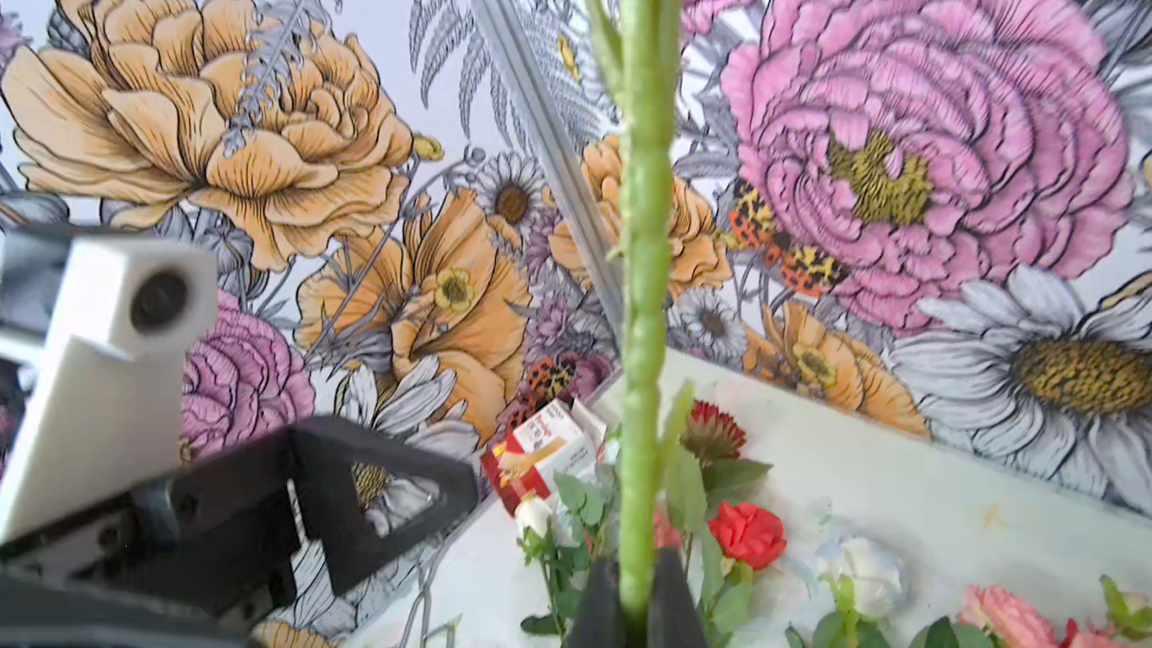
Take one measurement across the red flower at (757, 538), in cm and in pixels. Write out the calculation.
Actual size ≈ 6.8 cm
Endpoints: (716, 518), (783, 551)
Size in the image = sqrt((783 - 716)^2 + (551 - 518)^2) = 75 px
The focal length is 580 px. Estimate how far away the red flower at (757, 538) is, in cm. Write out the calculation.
Distance from the camera = focal length * actual size / size in the image = 580 * 6.8 / 75 = 52.6 cm
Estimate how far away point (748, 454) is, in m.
0.696
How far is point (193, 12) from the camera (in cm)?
56.5
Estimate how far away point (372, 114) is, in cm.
68.3
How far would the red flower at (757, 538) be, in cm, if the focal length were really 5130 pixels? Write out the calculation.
Distance from the camera = focal length * actual size / size in the image = 5130 * 6.8 / 75 = 465.1 cm
